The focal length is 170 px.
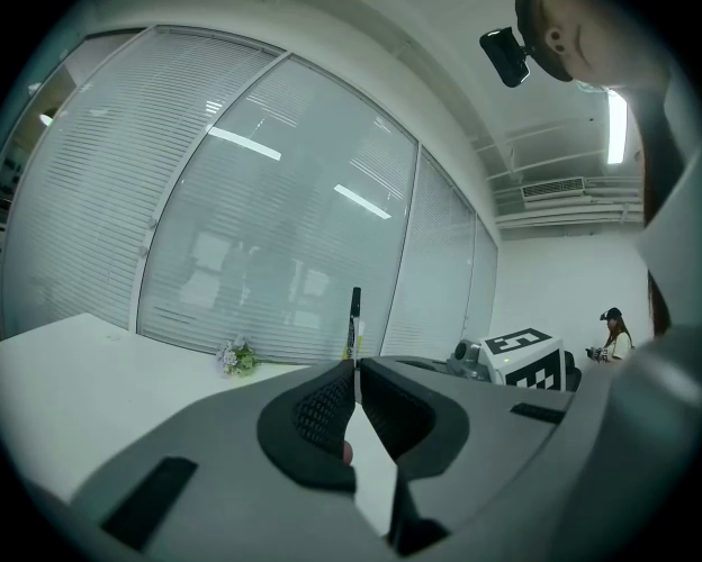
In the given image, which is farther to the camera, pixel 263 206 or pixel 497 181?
pixel 497 181

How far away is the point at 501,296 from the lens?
2018 mm

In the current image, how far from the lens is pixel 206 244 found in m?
0.46

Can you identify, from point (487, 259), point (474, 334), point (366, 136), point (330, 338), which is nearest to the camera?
point (330, 338)

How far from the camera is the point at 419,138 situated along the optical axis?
1025 mm

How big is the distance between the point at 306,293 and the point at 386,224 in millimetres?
553

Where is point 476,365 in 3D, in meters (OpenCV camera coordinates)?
(0.111, 0.076, 0.121)

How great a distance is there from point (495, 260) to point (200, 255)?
10.155 feet

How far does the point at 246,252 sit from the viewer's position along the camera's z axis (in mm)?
540

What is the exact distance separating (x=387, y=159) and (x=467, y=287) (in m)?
1.34

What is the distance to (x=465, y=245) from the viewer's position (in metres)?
1.42

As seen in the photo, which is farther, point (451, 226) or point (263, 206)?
point (451, 226)

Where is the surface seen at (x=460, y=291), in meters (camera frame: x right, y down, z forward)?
(0.989, 0.097, 1.377)

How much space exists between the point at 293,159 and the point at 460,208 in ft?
5.04

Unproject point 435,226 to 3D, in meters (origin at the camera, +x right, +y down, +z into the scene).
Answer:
(0.623, -0.401, 1.138)

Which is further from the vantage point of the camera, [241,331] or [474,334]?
[474,334]

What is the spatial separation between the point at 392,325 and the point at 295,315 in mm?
532

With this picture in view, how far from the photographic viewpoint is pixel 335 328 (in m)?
0.74

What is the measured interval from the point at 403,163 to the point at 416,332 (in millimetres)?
1109

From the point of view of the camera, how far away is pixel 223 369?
39.4 cm

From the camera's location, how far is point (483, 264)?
67.77 inches

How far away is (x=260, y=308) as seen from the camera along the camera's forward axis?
0.57 metres

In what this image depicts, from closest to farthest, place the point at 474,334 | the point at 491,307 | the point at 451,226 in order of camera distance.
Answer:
the point at 451,226 → the point at 474,334 → the point at 491,307
